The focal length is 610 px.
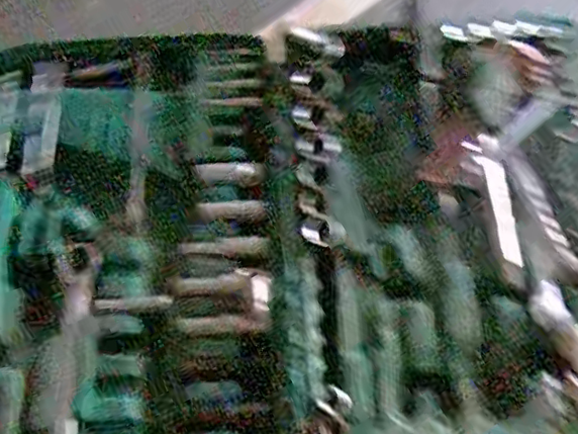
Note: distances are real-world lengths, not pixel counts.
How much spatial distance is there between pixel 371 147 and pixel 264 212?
0.114m

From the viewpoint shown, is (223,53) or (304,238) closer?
(304,238)

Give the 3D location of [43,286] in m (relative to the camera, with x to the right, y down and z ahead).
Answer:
(-0.215, 0.061, 0.531)

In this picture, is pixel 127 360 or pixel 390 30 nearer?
pixel 127 360

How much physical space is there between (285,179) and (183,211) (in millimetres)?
98

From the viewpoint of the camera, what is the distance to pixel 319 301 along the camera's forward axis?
0.522 metres

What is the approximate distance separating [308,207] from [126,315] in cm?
18.3

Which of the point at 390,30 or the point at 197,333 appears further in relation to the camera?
the point at 390,30

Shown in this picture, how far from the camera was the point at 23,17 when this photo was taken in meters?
0.491

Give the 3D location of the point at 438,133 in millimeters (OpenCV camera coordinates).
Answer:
(134, -76, 544)

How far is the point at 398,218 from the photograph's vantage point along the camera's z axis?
0.536 meters

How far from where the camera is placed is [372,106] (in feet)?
1.832

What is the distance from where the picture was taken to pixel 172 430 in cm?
49.1

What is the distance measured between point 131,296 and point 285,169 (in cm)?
17.7

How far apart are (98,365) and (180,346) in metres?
0.069

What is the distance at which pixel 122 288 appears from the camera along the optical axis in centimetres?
53.0

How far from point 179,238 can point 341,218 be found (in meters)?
0.146

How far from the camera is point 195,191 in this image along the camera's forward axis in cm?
56.0

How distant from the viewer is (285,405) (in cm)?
49.5

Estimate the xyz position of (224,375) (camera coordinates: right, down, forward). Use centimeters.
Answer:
(-5.3, 13.2, 50.4)

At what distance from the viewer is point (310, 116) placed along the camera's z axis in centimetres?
56.0
